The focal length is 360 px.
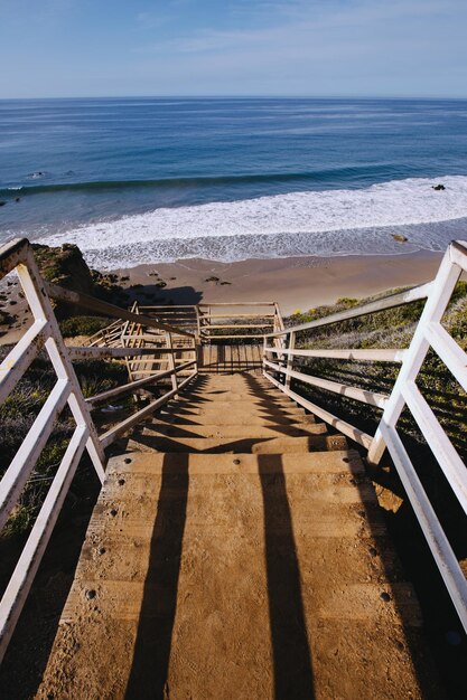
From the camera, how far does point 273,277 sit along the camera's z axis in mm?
18938

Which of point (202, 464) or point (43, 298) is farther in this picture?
point (202, 464)

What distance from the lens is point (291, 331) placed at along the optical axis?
4.46 meters

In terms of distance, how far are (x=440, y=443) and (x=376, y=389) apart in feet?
10.9

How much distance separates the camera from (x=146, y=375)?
313 inches

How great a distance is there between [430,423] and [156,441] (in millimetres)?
1828

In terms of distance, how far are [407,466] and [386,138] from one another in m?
68.6

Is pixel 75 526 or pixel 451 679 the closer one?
pixel 451 679

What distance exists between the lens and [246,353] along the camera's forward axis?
9625 millimetres

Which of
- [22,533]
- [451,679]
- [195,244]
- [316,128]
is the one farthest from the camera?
[316,128]

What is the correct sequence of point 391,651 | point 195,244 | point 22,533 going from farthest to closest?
point 195,244 > point 22,533 > point 391,651

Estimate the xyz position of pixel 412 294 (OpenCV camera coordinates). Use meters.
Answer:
(0.89, -0.28, 1.80)

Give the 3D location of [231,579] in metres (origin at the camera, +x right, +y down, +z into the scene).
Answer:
(-0.01, 1.13, 1.78)

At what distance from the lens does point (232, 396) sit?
5207 millimetres

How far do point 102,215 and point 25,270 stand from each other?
29.4 m

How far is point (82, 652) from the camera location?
1561 millimetres

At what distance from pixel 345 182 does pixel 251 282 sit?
22083 millimetres

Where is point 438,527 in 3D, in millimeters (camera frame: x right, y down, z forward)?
(897, 776, 1583)

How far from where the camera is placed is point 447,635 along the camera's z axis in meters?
2.20

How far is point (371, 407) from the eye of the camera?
14.3 ft

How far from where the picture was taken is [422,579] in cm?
250

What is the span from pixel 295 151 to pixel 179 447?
169 feet
